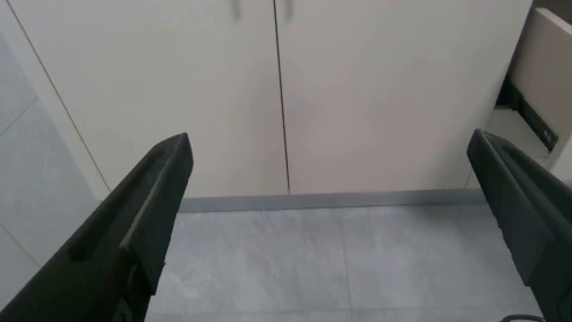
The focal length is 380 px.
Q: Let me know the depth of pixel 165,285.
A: 33.5in
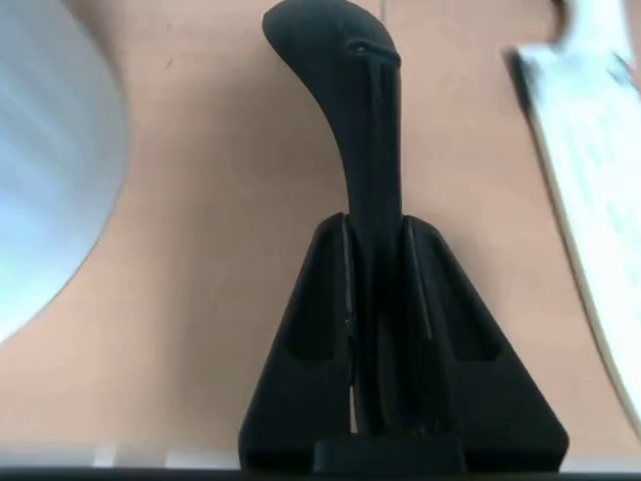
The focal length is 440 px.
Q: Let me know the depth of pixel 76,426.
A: 6.8in
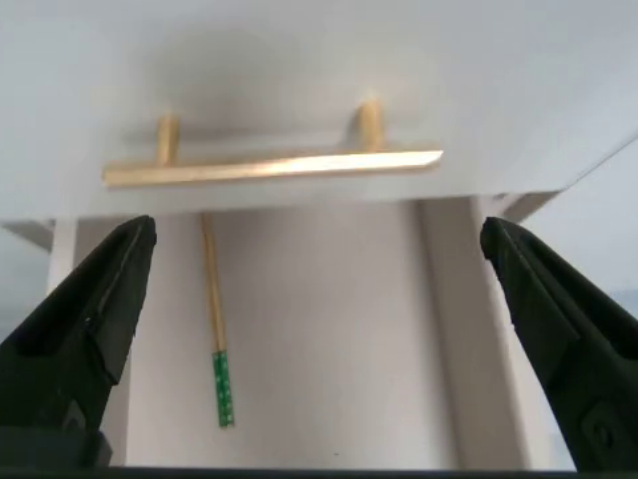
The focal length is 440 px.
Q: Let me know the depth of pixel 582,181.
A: 14.3in
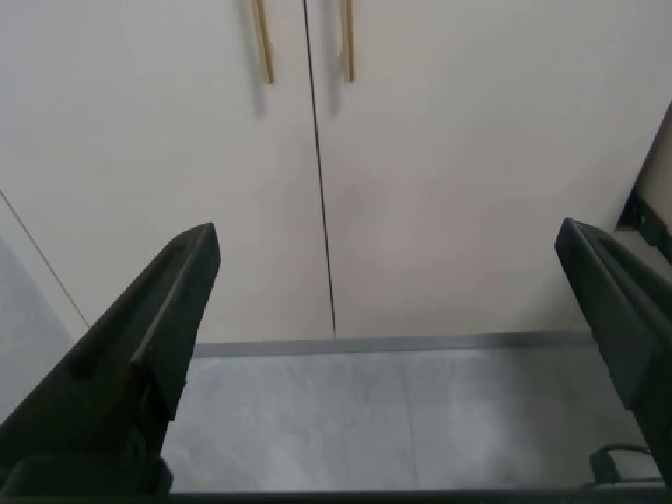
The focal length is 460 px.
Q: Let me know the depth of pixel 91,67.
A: 19.0in
